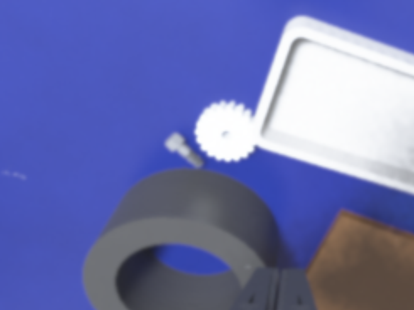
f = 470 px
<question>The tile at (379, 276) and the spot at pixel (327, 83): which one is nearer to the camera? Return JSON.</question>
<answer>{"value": "spot at pixel (327, 83)"}</answer>
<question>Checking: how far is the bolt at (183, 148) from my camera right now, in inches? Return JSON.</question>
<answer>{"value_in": 11.8}</answer>
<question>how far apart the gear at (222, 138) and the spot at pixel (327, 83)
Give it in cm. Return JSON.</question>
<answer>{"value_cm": 7.1}</answer>
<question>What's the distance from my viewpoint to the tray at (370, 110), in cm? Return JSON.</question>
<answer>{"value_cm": 26.3}</answer>
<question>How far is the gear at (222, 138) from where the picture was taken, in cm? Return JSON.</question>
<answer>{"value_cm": 28.7}</answer>
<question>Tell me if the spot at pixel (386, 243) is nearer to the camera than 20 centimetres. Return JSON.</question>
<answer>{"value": false}</answer>
